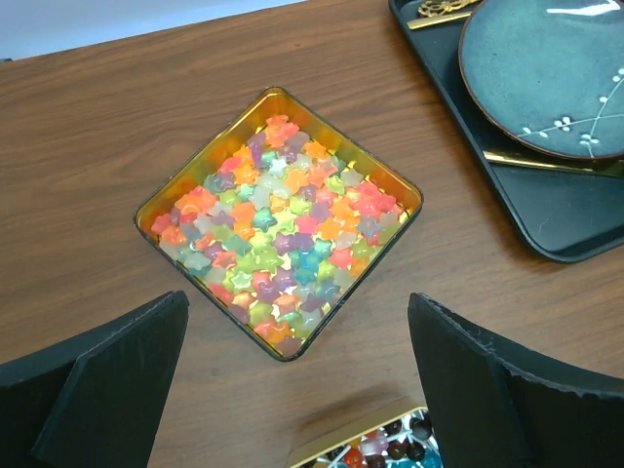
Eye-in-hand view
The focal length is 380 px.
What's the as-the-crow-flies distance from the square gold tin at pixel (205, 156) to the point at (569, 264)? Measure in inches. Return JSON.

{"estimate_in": 13}

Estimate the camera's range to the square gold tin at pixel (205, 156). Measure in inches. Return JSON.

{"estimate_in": 13}

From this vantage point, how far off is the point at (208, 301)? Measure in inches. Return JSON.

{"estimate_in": 13}

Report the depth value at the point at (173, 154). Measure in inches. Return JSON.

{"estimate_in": 14}

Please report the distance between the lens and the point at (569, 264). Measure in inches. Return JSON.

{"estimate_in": 13}

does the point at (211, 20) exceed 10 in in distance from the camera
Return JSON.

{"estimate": true}

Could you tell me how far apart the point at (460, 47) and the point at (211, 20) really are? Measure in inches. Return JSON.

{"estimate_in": 11}

